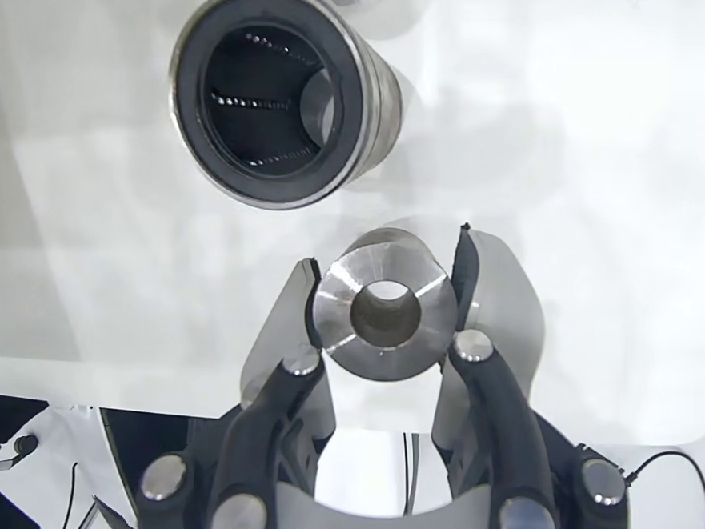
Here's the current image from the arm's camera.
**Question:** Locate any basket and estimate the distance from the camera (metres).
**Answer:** I'd need a view that shows the basket, and this one doesn't.

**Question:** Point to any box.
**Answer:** I'd need a view that shows the box, and this one doesn't.

